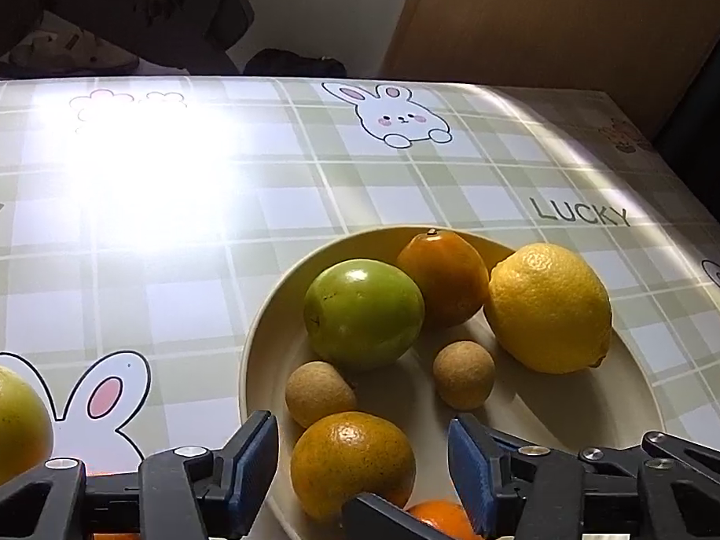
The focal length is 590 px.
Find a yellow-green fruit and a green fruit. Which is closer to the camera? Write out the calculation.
Yellow-green fruit: pixel (352, 452), depth ~ 18.3 cm
Green fruit: pixel (365, 310), depth ~ 22.3 cm
Comparison: 18.3 < 22.3
Closer: yellow-green fruit
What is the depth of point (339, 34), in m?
1.183
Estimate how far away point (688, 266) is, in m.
0.385
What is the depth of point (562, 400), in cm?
26.5
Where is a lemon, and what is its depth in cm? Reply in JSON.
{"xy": [549, 310], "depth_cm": 24.2}
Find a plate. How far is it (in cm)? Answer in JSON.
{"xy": [605, 406], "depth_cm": 26.3}
